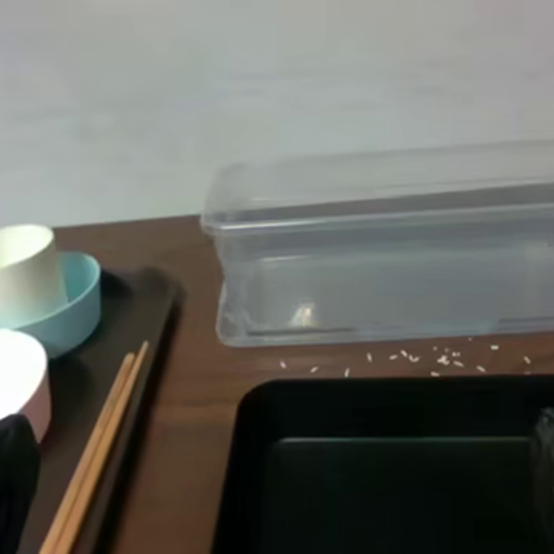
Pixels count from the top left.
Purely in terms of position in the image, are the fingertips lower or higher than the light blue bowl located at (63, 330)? Lower.
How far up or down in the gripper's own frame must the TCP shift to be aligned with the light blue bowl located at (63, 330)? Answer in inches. 5.0 in down.
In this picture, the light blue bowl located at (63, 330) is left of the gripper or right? Left.
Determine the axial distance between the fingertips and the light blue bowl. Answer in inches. About 10.1 in.
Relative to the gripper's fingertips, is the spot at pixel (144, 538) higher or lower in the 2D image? Lower.
